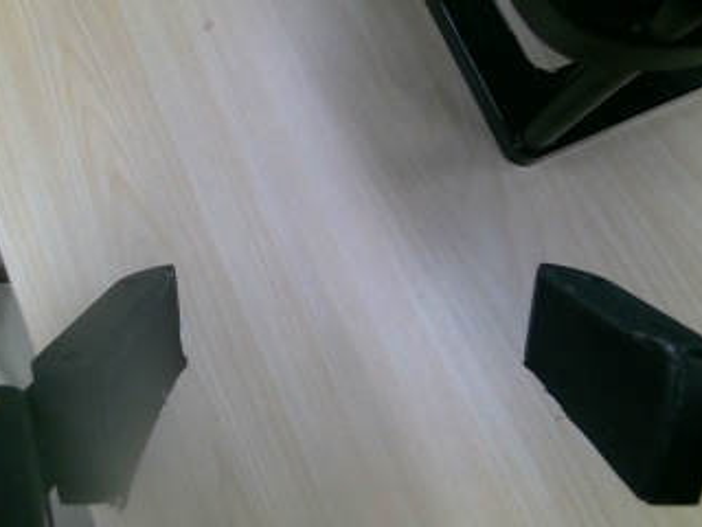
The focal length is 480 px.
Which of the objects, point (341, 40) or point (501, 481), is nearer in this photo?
point (501, 481)

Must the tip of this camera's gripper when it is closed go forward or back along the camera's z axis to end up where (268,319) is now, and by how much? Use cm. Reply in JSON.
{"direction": "forward", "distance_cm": 13.0}

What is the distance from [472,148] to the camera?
0.26 metres

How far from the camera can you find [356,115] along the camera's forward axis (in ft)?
0.84

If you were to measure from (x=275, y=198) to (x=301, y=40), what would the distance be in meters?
0.09

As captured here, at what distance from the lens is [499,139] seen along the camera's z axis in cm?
25.5

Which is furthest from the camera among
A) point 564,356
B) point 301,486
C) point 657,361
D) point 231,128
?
point 231,128

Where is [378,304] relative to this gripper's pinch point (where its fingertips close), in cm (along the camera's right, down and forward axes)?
(1.4, 1.4, 13.4)

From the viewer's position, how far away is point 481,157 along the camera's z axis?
25.7cm

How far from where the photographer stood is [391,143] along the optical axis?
0.26m

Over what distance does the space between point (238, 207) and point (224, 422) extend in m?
0.11

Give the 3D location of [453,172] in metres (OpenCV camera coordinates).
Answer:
(0.053, -0.048, 0.256)

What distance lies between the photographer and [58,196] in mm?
245

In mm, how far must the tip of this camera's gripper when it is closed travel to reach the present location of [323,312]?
134

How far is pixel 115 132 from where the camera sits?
0.25 meters

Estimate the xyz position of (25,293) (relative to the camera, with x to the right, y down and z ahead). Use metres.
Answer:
(-0.172, 0.016, 0.237)

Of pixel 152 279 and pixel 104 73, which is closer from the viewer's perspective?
pixel 152 279

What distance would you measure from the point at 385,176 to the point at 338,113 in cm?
4.3

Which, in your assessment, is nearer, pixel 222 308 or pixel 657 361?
pixel 657 361

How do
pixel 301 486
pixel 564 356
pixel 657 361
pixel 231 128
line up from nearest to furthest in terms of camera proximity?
pixel 657 361 → pixel 564 356 → pixel 301 486 → pixel 231 128

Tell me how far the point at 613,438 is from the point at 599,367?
0.01 meters

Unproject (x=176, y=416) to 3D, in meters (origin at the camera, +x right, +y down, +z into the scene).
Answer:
(-0.088, 0.077, 0.234)

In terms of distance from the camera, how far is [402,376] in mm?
242

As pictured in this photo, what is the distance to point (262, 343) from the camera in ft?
0.79

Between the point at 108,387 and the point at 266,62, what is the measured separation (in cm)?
23.3

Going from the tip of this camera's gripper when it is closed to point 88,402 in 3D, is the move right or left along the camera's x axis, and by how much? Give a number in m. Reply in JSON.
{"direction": "left", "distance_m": 0.036}

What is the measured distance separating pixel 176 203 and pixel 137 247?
3.1 centimetres
